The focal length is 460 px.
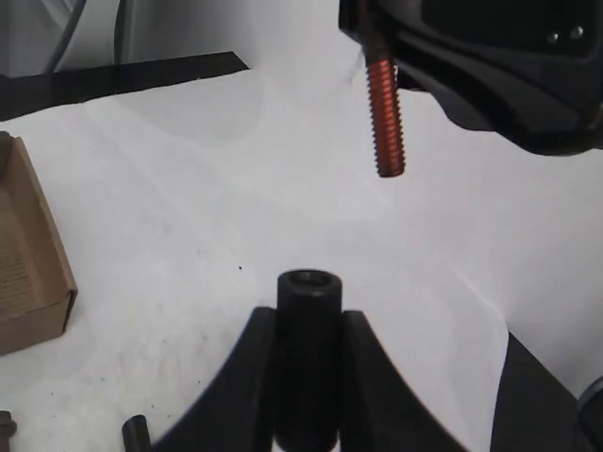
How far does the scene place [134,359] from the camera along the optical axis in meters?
0.323

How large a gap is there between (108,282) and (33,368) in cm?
7.7

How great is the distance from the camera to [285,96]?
0.626m

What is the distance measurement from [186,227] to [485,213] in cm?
31.4

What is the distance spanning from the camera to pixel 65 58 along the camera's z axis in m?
0.517

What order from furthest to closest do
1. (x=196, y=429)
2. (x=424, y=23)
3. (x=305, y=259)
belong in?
(x=305, y=259)
(x=424, y=23)
(x=196, y=429)

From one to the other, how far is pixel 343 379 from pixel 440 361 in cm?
37.6

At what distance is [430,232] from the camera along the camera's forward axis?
54.5cm

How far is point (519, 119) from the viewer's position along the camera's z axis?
125 millimetres

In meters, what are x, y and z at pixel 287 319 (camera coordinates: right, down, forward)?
(-0.003, 0.020, 0.102)

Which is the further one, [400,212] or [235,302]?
[400,212]

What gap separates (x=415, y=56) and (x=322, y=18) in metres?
0.488

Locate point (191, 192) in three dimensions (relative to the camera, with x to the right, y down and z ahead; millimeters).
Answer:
(-107, -33, 449)

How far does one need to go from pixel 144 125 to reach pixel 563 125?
433 millimetres

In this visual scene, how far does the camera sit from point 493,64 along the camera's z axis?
116mm

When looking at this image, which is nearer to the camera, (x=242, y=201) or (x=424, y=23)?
(x=424, y=23)

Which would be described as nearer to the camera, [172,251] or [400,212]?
[172,251]

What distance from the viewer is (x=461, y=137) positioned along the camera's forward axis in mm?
496

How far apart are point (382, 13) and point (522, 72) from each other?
0.038m

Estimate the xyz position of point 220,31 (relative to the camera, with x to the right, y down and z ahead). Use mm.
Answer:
(-118, -284, 671)

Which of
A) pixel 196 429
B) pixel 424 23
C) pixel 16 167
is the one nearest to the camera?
pixel 196 429

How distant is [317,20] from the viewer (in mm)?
563

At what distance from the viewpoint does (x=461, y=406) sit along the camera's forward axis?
42.3 centimetres
